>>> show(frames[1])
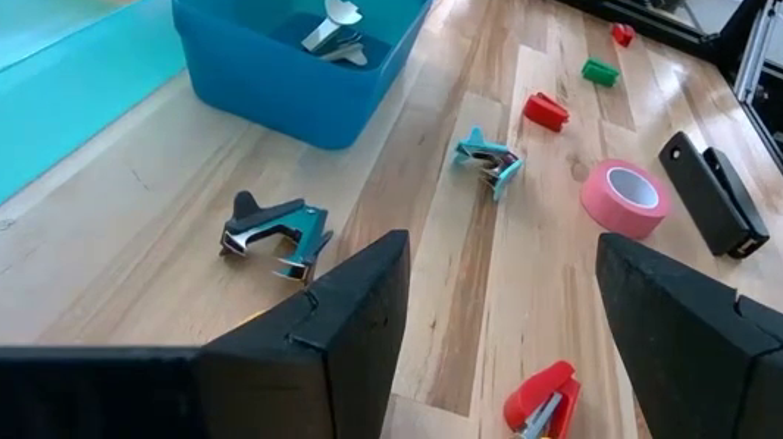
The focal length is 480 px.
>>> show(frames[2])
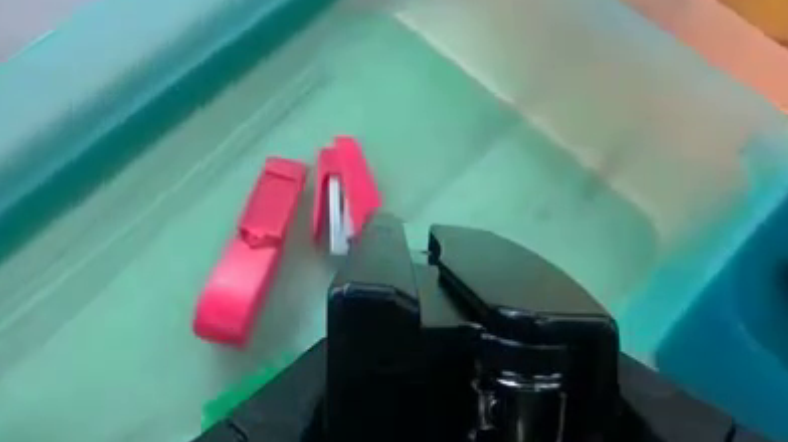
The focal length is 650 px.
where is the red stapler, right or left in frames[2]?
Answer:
Left.
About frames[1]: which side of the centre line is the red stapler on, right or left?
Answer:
Right.
